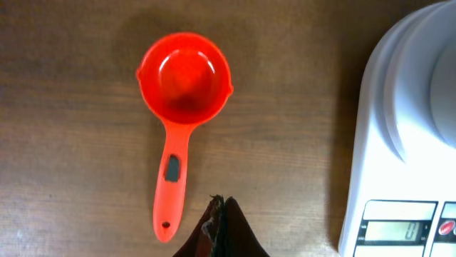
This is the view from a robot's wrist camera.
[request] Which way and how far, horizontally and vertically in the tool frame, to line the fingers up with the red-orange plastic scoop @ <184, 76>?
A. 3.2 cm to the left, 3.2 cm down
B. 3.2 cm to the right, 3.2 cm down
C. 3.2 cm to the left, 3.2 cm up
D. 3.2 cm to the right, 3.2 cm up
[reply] C.
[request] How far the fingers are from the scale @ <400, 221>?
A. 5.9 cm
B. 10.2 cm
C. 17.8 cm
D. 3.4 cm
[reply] C.
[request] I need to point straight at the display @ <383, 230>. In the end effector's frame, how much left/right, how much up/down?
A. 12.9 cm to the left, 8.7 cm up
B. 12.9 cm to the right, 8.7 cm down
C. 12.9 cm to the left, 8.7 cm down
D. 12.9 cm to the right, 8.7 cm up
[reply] B.
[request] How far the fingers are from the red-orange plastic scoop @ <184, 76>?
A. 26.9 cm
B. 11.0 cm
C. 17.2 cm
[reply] B.
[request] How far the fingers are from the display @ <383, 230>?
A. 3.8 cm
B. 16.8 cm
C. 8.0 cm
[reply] B.
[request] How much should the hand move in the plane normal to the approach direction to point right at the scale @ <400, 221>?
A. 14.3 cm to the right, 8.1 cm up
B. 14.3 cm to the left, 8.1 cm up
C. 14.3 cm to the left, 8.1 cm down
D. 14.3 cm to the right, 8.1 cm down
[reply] D.
